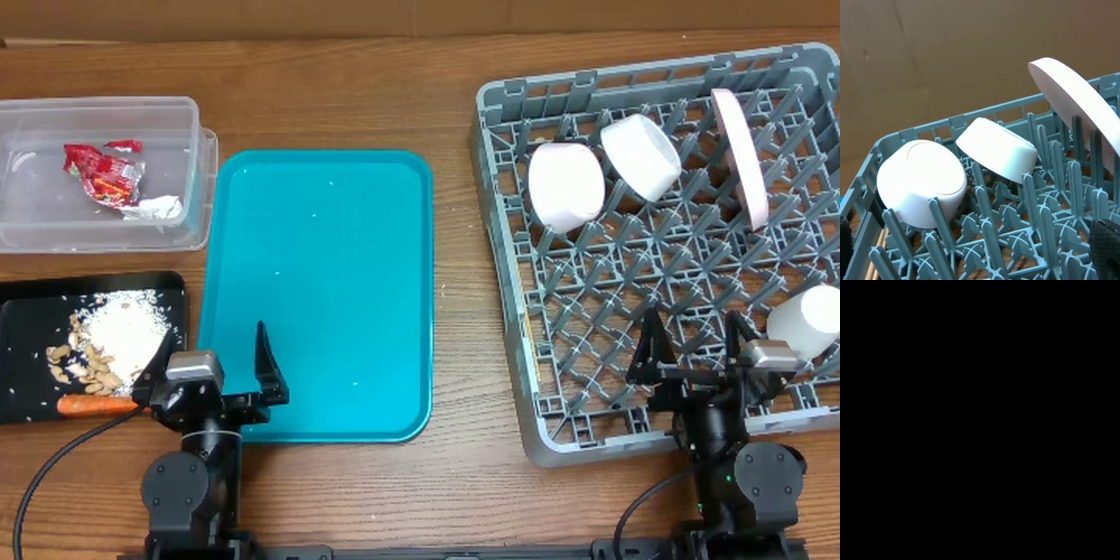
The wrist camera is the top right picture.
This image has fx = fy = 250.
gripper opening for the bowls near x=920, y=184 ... 10.9 cm
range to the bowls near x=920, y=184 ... 29.0 cm
